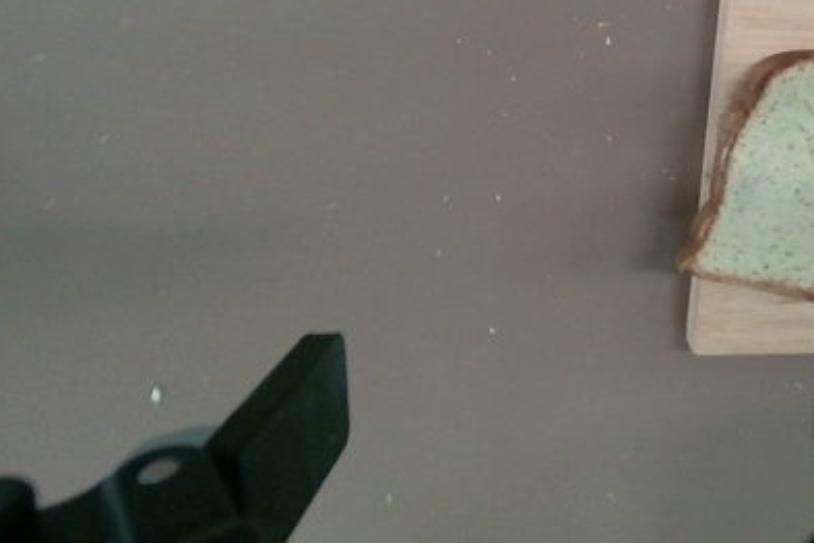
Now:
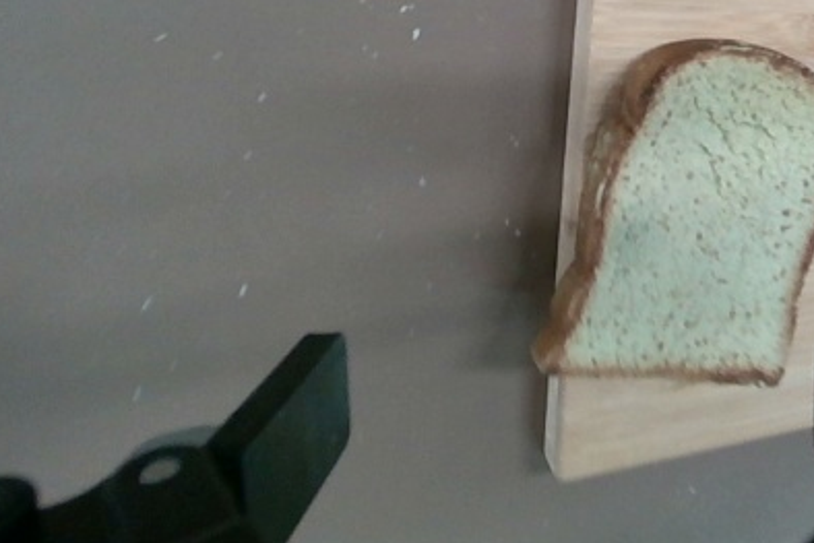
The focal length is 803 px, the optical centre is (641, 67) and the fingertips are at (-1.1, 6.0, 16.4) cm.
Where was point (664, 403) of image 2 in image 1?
[773, 311]
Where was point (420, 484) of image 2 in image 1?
[601, 341]
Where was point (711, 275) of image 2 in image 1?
[807, 220]
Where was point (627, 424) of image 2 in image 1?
[744, 322]
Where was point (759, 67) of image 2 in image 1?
out of view
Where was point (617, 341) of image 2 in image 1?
[734, 258]
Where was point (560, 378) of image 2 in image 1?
[696, 281]
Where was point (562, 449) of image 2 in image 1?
[697, 332]
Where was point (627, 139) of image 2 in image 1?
[744, 118]
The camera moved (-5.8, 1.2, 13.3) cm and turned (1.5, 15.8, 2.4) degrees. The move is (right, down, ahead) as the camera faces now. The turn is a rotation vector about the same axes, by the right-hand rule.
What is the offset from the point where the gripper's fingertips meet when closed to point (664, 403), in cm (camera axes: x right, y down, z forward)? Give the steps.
In image 1: (773, 311)
Lens distortion: small
Without the rotation = (773, 311) rotated by (-1.5, -15.8, -2.4) degrees = (561, 331)
Shift in x = 561 − 664 = -103 px
Pixels from centre = 561 − 641 = -80 px
Depth = (focal length × move right − pixels from centre × move ahead) ÷ shift = (803 × (-5.8) − (-80) × 13.3) ÷ (-103) = (-4657.4 − (-1064)) ÷ (-103) = -3593.4 ÷ (-103) = 34.9 cm
Right of the camera ≈ 1.0 cm
Down from the camera ≈ 14.8 cm
Offset = (right, down, depth) − fingertips = (1.0, 14.8, 34.9) − (-1.1, 6.0, 16.4) = (2.1, 8.8, 18.5) cm
Is that point where the fingertips would close? no
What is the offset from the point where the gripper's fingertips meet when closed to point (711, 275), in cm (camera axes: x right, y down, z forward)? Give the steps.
In image 1: (807, 220)
Lens distortion: small
Without the rotation = (807, 220) rotated by (-1.5, -15.8, -2.4) degrees = (590, 236)
Shift in x = 590 − 711 = -121 px
Pixels from centre = 590 − 641 = -51 px
Depth = (focal length × move right − pixels from centre × move ahead) ÷ shift = (803 × (-5.8) − (-51) × 13.3) ÷ (-121) = (-4657.4 − (-678.3)) ÷ (-121) = -3979.1 ÷ (-121) = 32.9 cm
Right of the camera = (x − centre x) × depth ÷ focal length = (711 − 641) × 32.9 ÷ 803 = 2.9 cm
Down from the camera = (y − centre y) × depth ÷ focal length = (275 − 67) × 32.9 ÷ 803 = 8.5 cm
Offset = (right, down, depth) − fingertips = (2.9, 8.5, 32.9) − (-1.1, 6.0, 16.4) = (4.0, 2.5, 16.5) cm
Is that point where the fingertips would close? no
